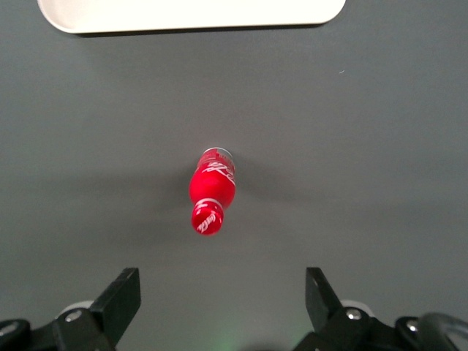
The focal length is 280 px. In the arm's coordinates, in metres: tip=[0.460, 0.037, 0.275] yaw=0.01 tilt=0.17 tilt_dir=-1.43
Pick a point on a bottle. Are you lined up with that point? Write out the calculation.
Bottle: pixel (212, 189)
Spot straight below the gripper: (225, 182)
Gap right in the picture ≈ -0.013 m
Gap up in the picture ≈ -0.001 m
Picture right, in the arm's axes = (cos(yaw), sin(yaw)) = (cos(0.01), sin(0.01)) = (1.000, 0.010)
Picture up, in the arm's axes = (-sin(yaw), cos(yaw)) = (-0.010, 1.000)
Move = gap right × picture right + gap up × picture up = -0.013 × (1.000, 0.010) + (-0.001) × (-0.010, 1.000) = (-0.013, -0.001) m
New position = tip + move = (0.460, 0.037) + (-0.013, -0.001) = (0.447, 0.036) m
Length of the move = √((-0.013)² + (-0.001)²) = 0.013 m
Lined up (within 0.02 m)? 0.013 < 0.02, so yes
